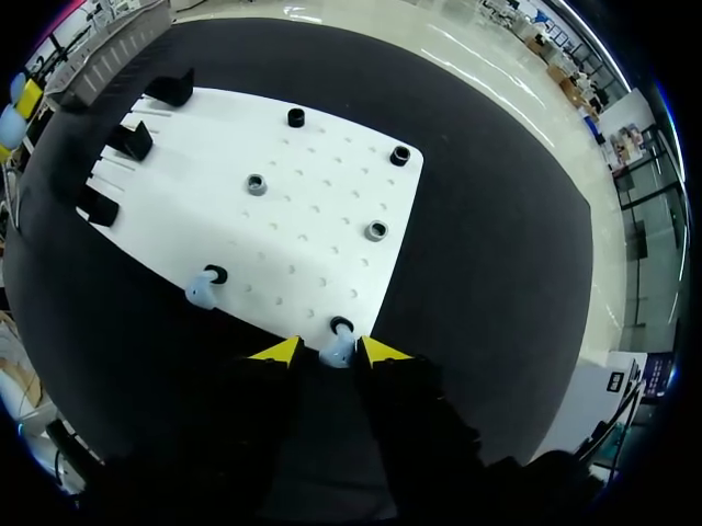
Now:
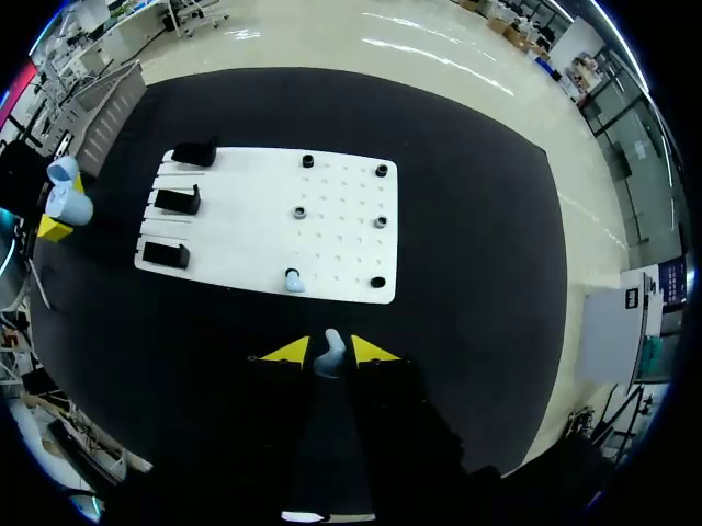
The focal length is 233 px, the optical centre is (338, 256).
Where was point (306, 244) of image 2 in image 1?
[251, 235]
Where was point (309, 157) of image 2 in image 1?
[299, 112]
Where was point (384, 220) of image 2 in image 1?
[382, 230]
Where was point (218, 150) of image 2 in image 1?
[196, 90]
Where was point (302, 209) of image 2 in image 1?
[260, 181]
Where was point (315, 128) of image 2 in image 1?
[325, 86]
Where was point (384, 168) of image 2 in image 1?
[404, 153]
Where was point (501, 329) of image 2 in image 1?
[494, 415]
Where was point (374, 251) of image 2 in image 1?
[352, 274]
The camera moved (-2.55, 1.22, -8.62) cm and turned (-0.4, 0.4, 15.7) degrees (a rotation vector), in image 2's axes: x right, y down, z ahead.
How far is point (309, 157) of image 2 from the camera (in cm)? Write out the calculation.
Match in image 1: (299, 112)
Lens distortion: too large to triangulate
Depth ~ 22.8 cm
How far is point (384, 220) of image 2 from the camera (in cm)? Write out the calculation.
Match in image 1: (382, 230)
Lens distortion: small
With the camera's turn undone = (382, 230) rotated by (0.4, -0.4, -15.7) degrees = (371, 218)
Parallax in x = 371 - 384 = -13 px
Pixels from centre = 371 - 338 = 33 px
Depth = (focal length * move right - pixels from centre * move ahead) / parallax = (233 * (-2.55) - 33 * (-8.62)) / (-13) = (-594.15 - (-284.46)) / (-13) = -309.69 / (-13) = 23.8 cm
